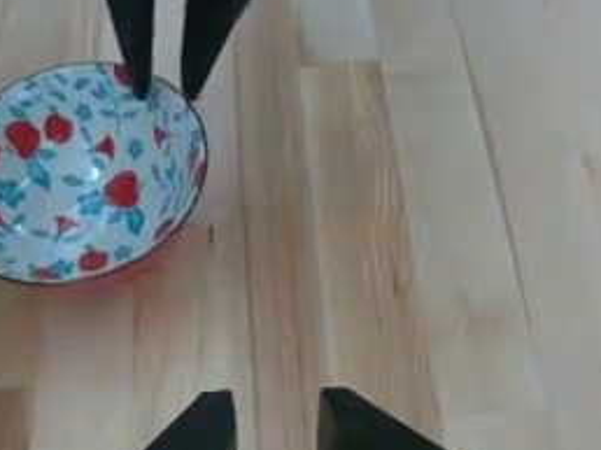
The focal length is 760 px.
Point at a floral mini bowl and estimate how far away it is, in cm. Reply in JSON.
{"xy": [75, 164], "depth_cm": 37.7}
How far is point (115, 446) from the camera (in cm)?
32.4
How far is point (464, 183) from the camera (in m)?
0.365
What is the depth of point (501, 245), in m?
0.346
